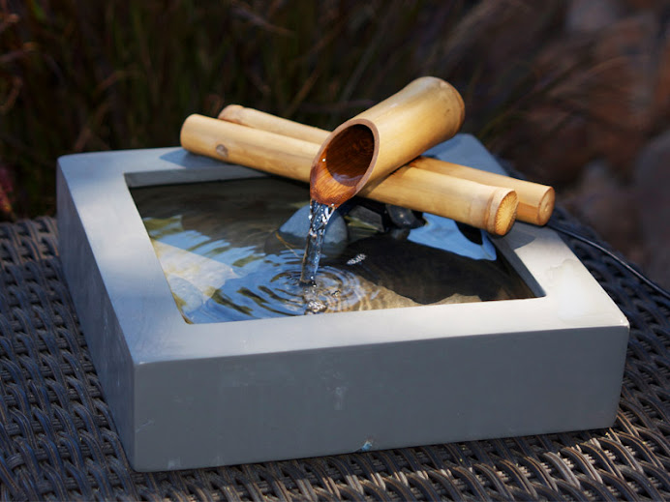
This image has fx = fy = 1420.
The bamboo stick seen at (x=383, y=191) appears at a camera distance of 91 centimeters.
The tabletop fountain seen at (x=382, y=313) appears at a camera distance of 80 centimeters.
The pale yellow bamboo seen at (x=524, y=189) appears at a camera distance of 90 centimeters.
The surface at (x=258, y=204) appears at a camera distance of 96 centimeters.
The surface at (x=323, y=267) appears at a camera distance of 89 centimeters.
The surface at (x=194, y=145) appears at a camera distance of 98 centimeters.
